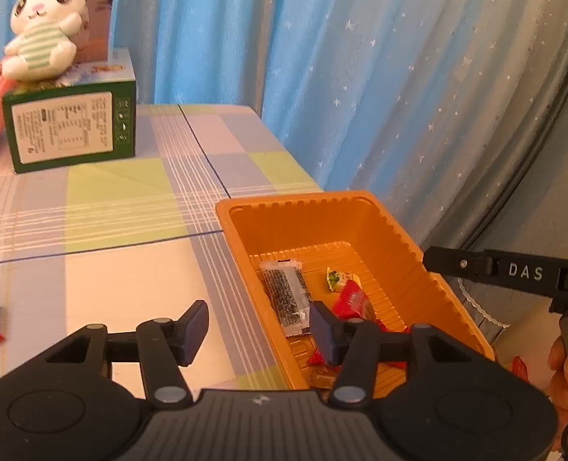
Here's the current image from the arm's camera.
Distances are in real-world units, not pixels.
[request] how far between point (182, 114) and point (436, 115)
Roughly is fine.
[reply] ~74 cm
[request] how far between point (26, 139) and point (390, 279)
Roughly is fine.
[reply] ~52 cm
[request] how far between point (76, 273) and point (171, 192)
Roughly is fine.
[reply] ~17 cm
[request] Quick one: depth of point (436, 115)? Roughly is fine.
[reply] ~82 cm
